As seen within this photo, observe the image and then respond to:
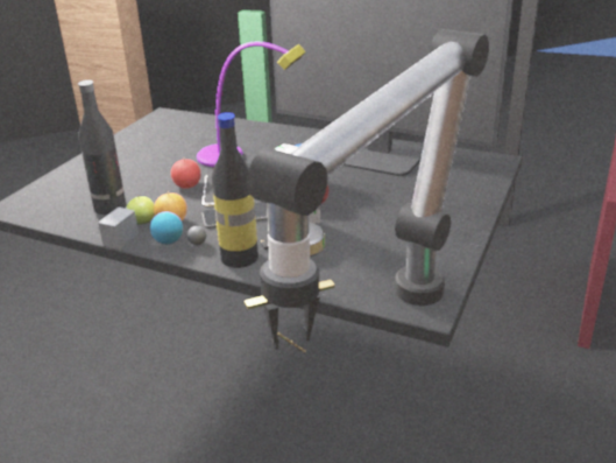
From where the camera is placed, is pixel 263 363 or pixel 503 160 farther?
pixel 263 363

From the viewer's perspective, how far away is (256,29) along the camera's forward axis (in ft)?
8.758

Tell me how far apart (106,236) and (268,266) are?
638mm

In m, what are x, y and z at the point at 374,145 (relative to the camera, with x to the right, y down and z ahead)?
(0.169, -0.221, 1.718)

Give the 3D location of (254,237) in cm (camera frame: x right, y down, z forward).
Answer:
(-10.4, 1.1, 129.7)

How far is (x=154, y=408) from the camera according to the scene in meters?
2.191

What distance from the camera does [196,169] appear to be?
157.8 cm

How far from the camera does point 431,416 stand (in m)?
2.141

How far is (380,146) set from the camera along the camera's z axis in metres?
1.712

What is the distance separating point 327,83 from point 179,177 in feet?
1.467

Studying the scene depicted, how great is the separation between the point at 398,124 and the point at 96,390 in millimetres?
1387

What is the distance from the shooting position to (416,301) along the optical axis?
3.880 feet

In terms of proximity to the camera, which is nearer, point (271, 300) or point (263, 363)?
point (271, 300)

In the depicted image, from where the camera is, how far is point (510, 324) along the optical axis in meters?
2.512

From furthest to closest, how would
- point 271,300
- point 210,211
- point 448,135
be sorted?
point 210,211
point 448,135
point 271,300

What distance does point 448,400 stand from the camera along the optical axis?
219.9 cm

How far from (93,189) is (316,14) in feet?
2.214
